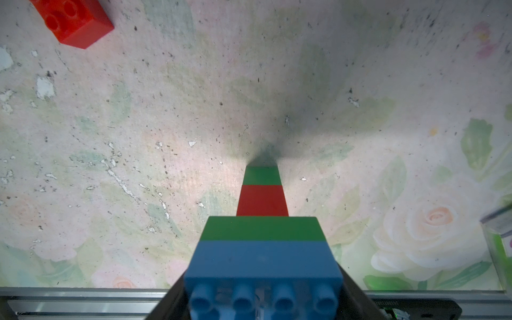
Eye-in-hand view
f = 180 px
> Operator here: in the gripper camera, should I jog up or down to aim at the top blue brick @ (263, 260)? Answer in JSON.
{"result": "up"}
> Where in the image do you see the small green brick, and how far from the camera (in cm)? Answer in JSON.
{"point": [262, 175], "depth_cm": 15.8}
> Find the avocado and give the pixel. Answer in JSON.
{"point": null}
> Point to a red brick. Answer in JSON.
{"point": [263, 200]}
